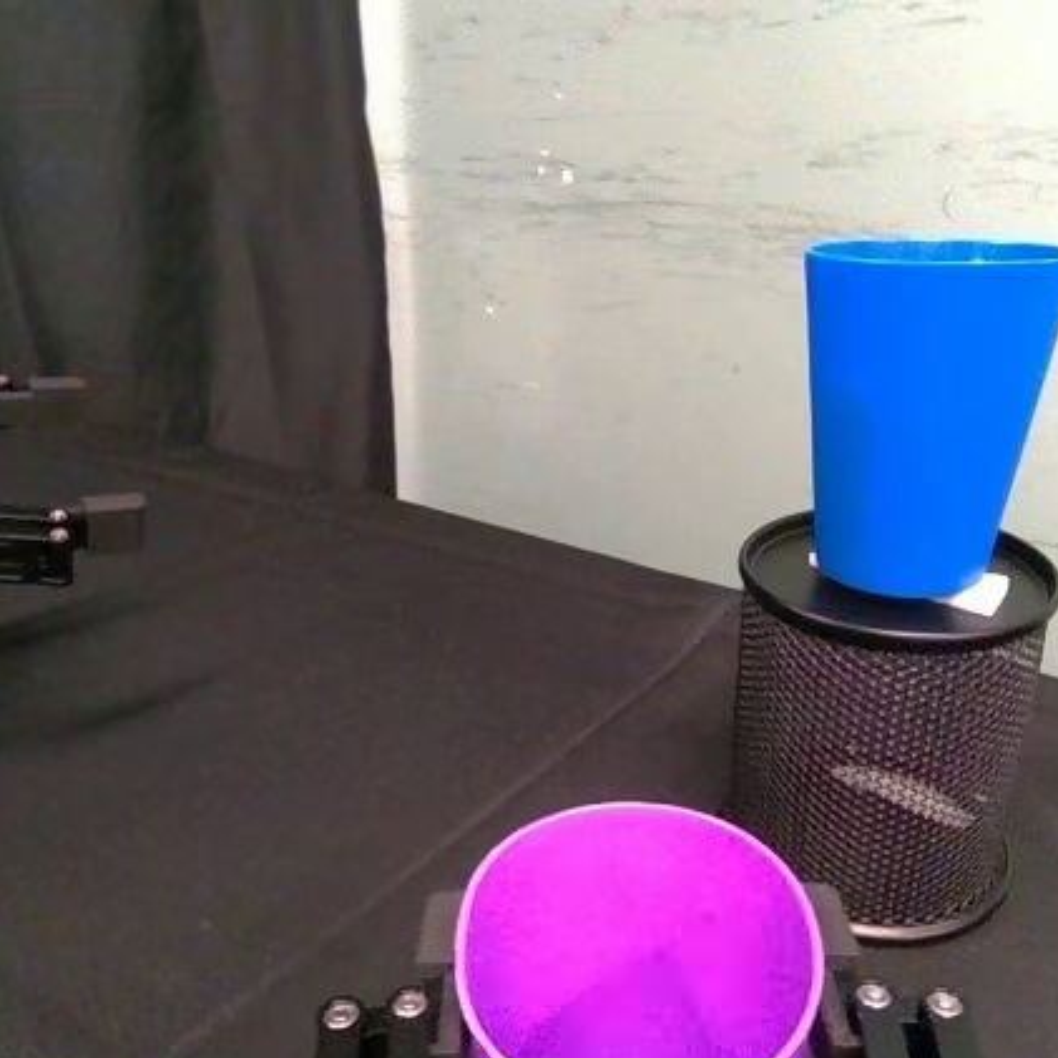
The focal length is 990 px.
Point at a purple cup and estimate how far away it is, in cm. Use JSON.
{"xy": [637, 943], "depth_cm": 17.0}
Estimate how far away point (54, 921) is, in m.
0.281
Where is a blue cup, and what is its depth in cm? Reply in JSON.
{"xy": [931, 332], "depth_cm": 21.3}
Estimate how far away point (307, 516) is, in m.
0.601
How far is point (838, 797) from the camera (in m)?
0.261
